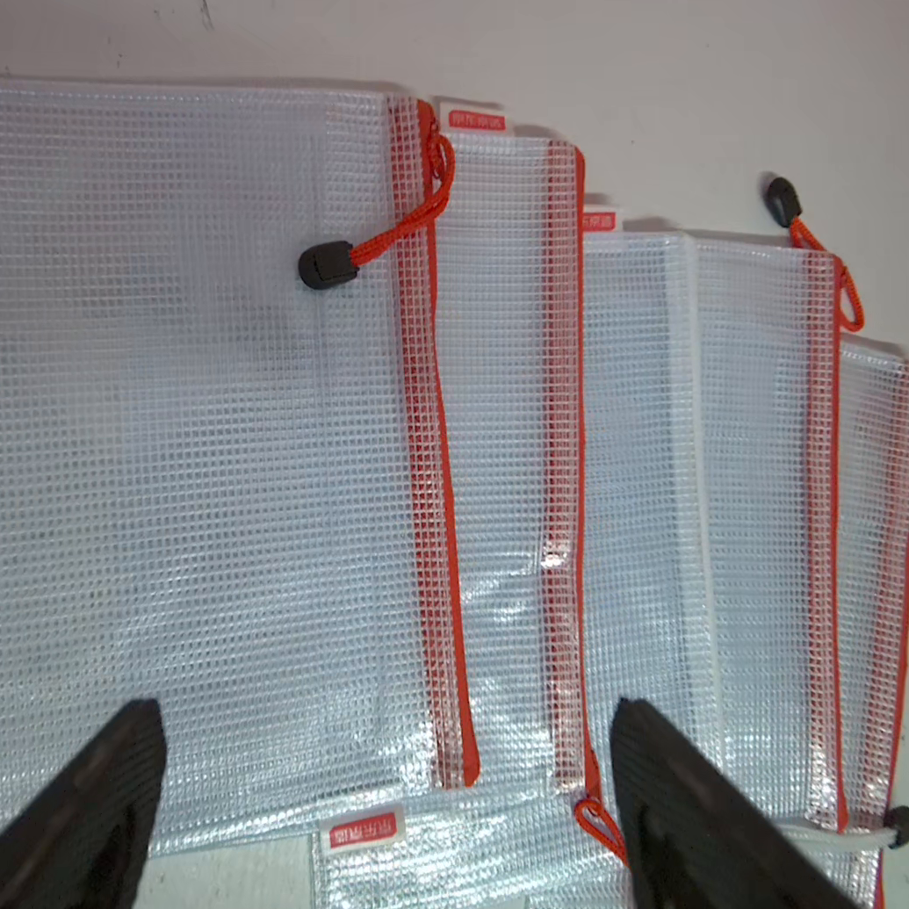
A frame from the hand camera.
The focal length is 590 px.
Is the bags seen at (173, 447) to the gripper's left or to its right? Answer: left
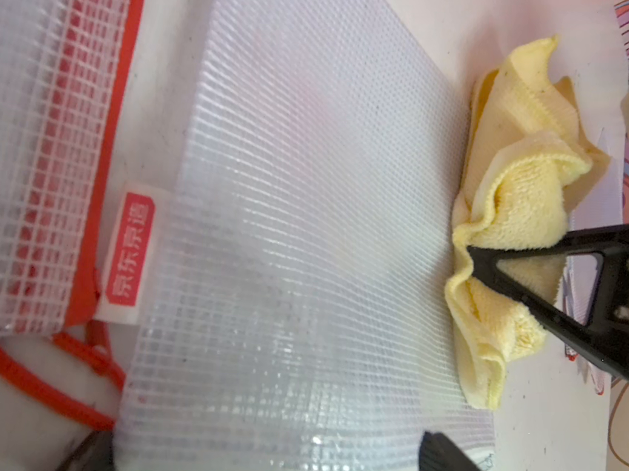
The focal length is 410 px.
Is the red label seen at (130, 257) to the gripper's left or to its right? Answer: left
